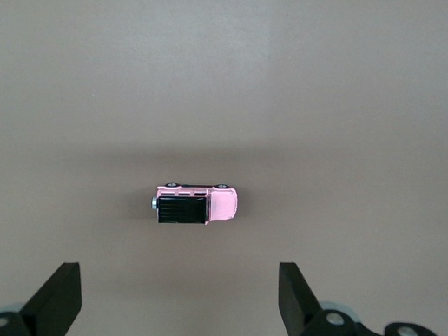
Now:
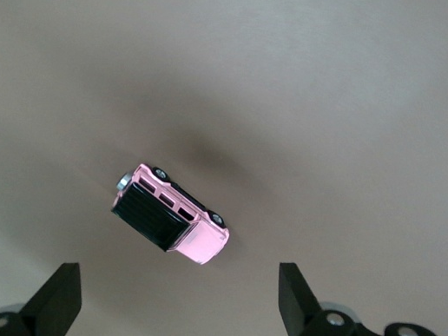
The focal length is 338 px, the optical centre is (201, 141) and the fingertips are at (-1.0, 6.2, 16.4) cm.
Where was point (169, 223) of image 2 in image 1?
[195, 205]
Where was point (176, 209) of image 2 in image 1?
[193, 194]
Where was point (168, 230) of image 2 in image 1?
[196, 209]
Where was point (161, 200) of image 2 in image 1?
[180, 195]
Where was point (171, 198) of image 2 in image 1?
[186, 191]
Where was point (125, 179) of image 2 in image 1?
[154, 200]
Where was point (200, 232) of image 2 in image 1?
[216, 198]
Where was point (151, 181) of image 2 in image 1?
[169, 191]
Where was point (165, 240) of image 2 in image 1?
[200, 217]
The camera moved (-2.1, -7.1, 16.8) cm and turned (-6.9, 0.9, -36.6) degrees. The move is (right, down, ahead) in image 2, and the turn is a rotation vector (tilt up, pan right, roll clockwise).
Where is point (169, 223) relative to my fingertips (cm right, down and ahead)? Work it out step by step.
Same point in image 1: (195, 205)
Lens distortion: small
Corrected for the turn = (195, 205) rotated by (6.9, -0.9, 36.6) degrees = (166, 149)
Parallax in y = 149 − 223 = -74 px
Pixels from centre = 149 − 141 = 8 px
Depth = (focal length × move down − pixels from centre × move ahead) / parallax = (338 × (-7.1) − 8 × 16.8) / (-74) = (-2399.8 − 134.4) / (-74) = -2534.2 / (-74) = 34.2 cm
Right of the camera = (x − centre x) × depth / focal length = (169 − 201) × 34.2 / 338 = -3.2 cm
Down from the camera = (y − centre y) × depth / focal length = (223 − 141) × 34.2 / 338 = 8.3 cm
From the fingertips = (right, down, depth) − fingertips = (-3.2, 8.3, 34.2) − (-1.0, 6.2, 16.4) = (-2.2, 2.1, 17.8) cm
Would the fingertips close on that exact spot? no
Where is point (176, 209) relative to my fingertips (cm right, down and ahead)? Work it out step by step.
Same point in image 1: (193, 194)
Lens distortion: small
Corrected for the turn = (193, 194) rotated by (6.9, -0.9, 36.6) degrees = (171, 139)
Parallax in y = 139 − 209 = -70 px
Pixels from centre = 139 − 141 = -2 px
Depth = (focal length × move down − pixels from centre × move ahead) / parallax = (338 × (-7.1) − (-2) × 16.8) / (-70) = (-2399.8 − (-33.6)) / (-70) = -2366.2 / (-70) = 33.8 cm
Right of the camera = (x − centre x) × depth / focal length = (176 − 201) × 33.8 / 338 = -2.5 cm
Down from the camera = (y − centre y) × depth / focal length = (209 − 141) × 33.8 / 338 = 6.8 cm
From the fingertips = (right, down, depth) − fingertips = (-2.5, 6.8, 33.8) − (-1.0, 6.2, 16.4) = (-1.5, 0.6, 17.4) cm
Would the fingertips close on that exact spot? no
